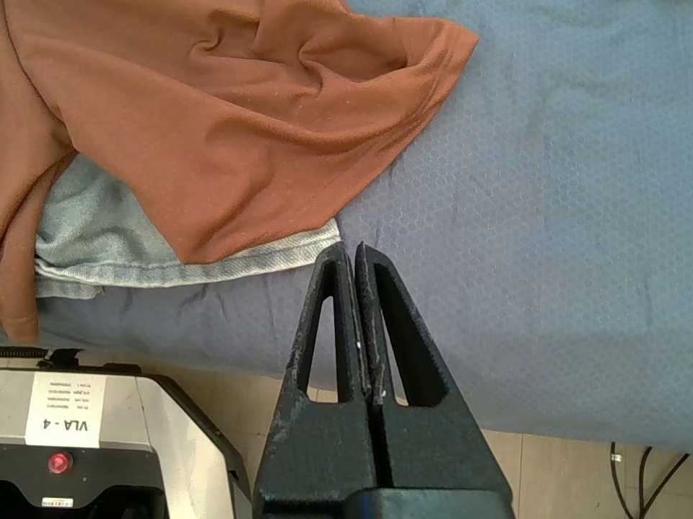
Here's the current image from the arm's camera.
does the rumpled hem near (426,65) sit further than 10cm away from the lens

Yes

